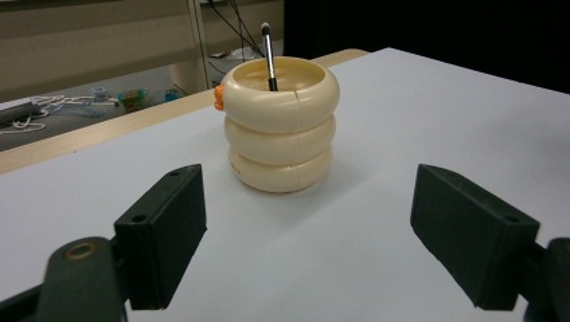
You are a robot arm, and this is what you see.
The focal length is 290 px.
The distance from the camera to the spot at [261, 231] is 23.9 centimeters.
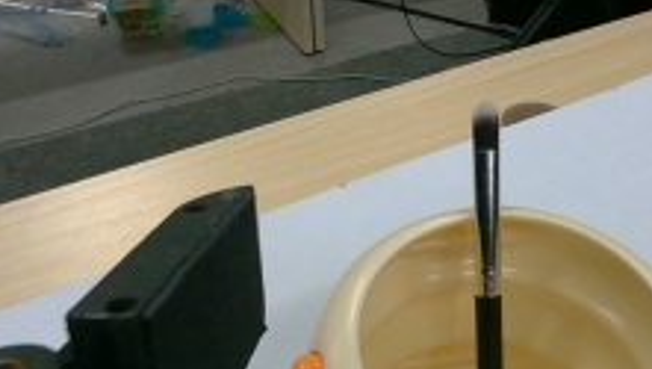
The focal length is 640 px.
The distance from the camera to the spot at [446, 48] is 173.6 centimeters.
